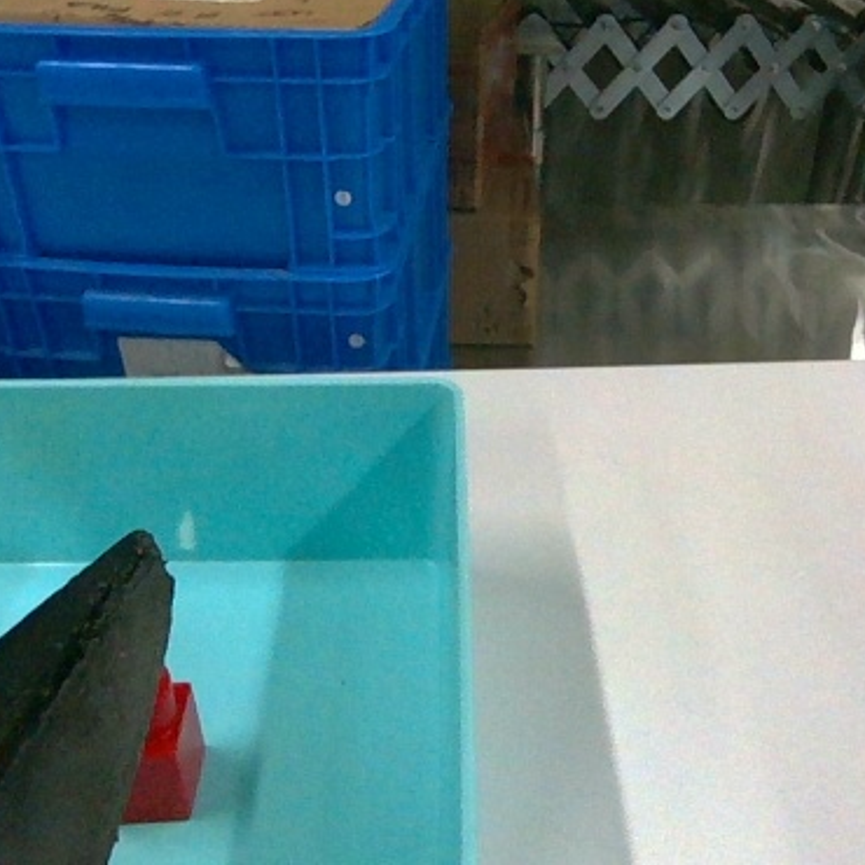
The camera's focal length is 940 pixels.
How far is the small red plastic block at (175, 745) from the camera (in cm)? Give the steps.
Actual size ≈ 4.9 cm
Edge pixels: (155, 822), (191, 687)
Size in pixels = √((191 − 155)² + (822 − 687)²) = 140 px
Distance = focal length × actual size / size in pixels = 940 × 4.9 / 140 = 32.9 cm
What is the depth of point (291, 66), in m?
0.571
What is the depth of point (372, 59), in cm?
57.1
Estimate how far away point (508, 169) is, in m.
1.163
